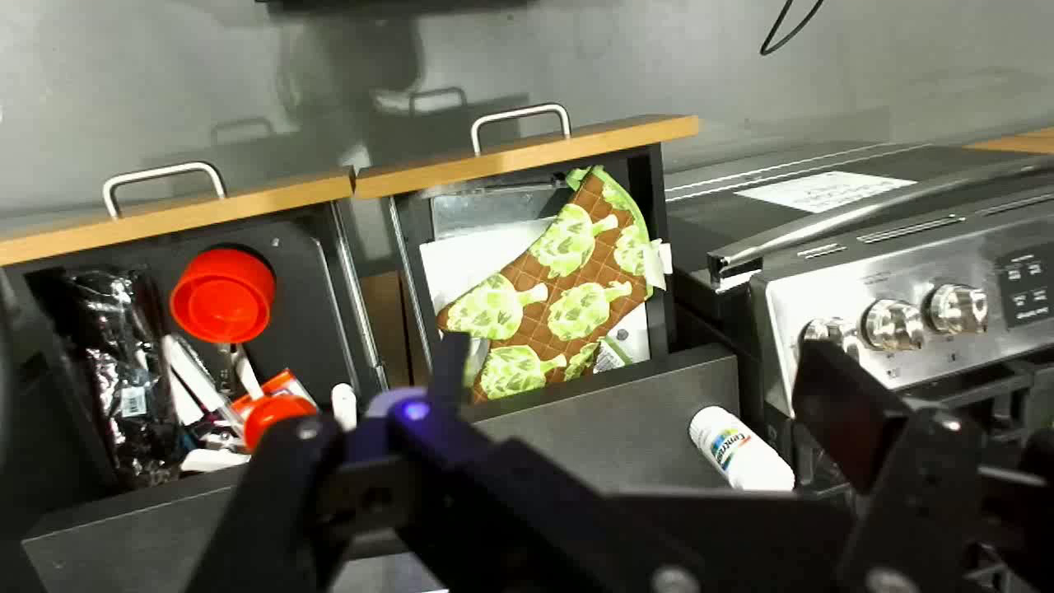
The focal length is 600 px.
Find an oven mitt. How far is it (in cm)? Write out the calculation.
Position in the image: (550, 303)
Opposite edges: (473, 386), (638, 210)
Apparent span = √((638 − 473)² + (386 − 210)²) = 241 px
Actual span ≈ 26.9 cm
Depth = focal length × actual span / apparent span = 600 × 26.9 / 241 = 67.0 cm
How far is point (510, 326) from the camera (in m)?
0.665
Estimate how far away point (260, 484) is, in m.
0.093
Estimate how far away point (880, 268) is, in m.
0.593
